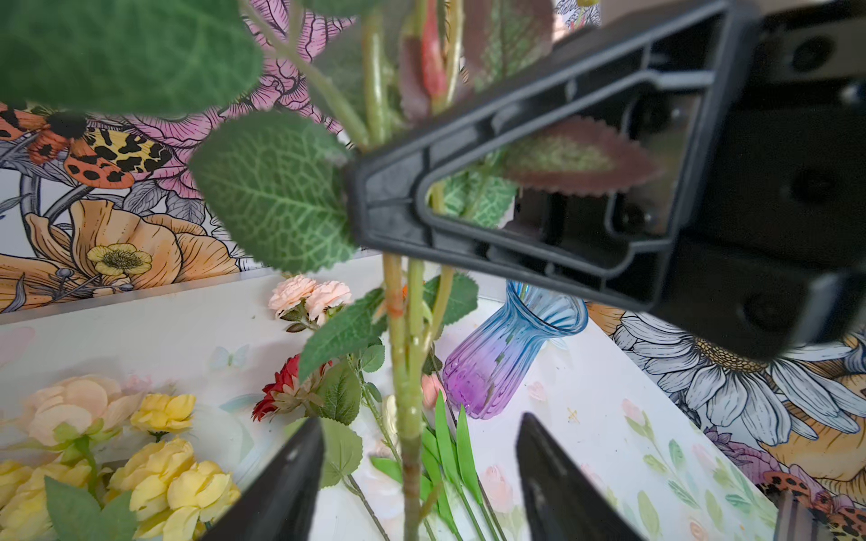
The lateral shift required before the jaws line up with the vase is 8.3 centimetres to the right.
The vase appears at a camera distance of 40.7 centimetres.
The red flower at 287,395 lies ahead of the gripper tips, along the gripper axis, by 17.9 centimetres.
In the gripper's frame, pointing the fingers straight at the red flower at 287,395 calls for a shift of 15.3 centimetres to the left and 19.1 centimetres down.
